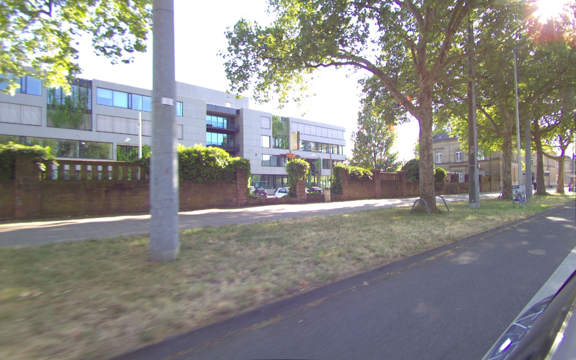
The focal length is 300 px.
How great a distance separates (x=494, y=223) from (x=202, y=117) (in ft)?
161

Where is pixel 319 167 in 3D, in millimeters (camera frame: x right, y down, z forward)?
(8410, -2142, 71254)

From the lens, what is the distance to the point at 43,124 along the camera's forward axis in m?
38.2

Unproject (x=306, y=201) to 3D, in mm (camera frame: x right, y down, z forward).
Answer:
(1510, 1627, 20364)

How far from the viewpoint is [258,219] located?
11471mm

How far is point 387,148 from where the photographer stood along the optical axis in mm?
45568

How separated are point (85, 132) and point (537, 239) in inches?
1900

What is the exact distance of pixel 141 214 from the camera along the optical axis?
42.2 feet

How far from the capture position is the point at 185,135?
1978 inches

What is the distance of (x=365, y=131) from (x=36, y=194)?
46.4m

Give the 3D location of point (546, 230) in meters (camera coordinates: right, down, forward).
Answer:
(7.73, 1.53, 8.79)

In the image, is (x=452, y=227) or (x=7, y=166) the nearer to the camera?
(x=452, y=227)

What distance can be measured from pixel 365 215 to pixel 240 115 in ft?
162

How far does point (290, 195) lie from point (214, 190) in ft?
19.0

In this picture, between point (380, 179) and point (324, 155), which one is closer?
point (380, 179)

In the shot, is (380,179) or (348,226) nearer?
(348,226)

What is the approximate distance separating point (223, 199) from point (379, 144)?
1489 inches

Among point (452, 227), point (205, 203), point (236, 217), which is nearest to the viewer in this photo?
point (452, 227)

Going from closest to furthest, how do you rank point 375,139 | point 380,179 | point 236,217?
point 236,217
point 380,179
point 375,139

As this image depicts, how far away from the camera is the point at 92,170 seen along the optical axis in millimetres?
12613

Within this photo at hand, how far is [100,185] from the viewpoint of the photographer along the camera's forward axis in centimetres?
1266

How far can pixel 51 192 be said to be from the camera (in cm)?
1160

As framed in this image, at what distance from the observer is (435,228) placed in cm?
854
